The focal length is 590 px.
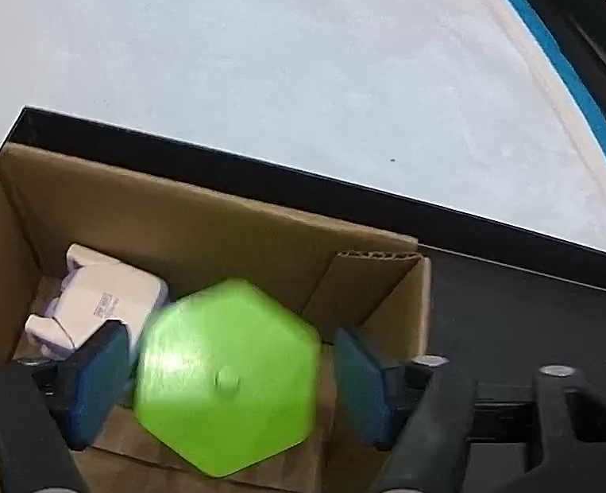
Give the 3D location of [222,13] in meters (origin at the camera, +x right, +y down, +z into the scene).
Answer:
(-0.051, -0.152, 0.366)

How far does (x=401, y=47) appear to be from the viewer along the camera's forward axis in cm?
37.9

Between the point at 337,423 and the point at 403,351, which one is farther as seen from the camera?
the point at 337,423

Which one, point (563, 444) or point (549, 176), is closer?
point (563, 444)

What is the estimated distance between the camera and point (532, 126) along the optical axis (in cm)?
37.2

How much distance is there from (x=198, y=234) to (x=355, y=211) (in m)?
0.114

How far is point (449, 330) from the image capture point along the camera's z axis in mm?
293

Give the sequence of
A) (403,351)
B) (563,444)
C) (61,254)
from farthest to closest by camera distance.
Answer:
(61,254) > (403,351) > (563,444)

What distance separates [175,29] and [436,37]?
0.178 m

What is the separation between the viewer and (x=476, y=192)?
1.117 ft

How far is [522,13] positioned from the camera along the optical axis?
16.64 inches

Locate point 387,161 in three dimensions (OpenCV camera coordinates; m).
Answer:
(0.049, -0.048, 0.337)

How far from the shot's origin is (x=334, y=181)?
278mm

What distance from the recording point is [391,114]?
353 millimetres

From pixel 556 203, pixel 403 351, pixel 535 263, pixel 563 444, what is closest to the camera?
pixel 563 444

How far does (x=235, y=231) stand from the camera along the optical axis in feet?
0.643

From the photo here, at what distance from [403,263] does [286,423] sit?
6.4 cm

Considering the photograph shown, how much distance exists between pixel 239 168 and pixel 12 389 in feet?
0.665

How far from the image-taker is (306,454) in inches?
9.53

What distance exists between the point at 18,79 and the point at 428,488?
1.094 feet

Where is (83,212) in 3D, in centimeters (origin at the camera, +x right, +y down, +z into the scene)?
(-7.7, -1.1, 19.8)

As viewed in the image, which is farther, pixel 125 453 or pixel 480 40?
pixel 480 40

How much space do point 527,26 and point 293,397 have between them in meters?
0.359
